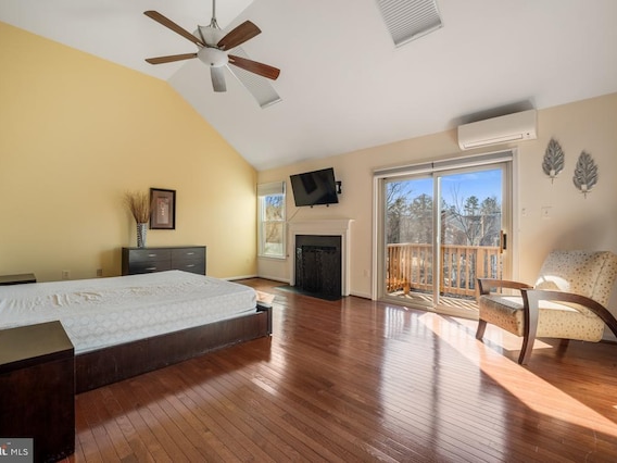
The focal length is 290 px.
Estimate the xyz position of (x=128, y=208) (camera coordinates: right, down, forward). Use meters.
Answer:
(-3.10, -0.41, 5.00)

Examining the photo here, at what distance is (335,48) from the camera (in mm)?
3448

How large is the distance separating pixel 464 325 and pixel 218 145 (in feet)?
17.9

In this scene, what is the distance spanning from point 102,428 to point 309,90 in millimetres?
4231

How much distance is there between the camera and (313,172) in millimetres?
5470

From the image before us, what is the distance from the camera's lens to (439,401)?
1939mm

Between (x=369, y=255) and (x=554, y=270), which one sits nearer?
(x=554, y=270)

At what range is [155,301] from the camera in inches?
97.5

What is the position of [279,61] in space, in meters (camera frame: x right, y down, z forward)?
(-0.39, -2.28, 3.92)

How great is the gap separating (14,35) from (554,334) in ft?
23.6

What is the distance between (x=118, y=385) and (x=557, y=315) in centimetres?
362

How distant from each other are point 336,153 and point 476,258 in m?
2.85

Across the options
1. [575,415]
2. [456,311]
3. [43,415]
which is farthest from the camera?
[456,311]

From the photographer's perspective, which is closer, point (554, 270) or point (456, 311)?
point (554, 270)

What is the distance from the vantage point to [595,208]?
3052 mm

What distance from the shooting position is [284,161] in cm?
611

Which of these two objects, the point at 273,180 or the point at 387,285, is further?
the point at 273,180

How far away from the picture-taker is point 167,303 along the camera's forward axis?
8.07 ft

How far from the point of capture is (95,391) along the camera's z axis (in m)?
2.02

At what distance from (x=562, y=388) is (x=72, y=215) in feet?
20.0

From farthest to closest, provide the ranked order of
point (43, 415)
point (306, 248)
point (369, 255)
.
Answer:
point (306, 248) > point (369, 255) > point (43, 415)

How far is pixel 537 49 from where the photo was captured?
2823 mm

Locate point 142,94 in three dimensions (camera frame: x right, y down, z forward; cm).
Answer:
(-289, -239, 506)
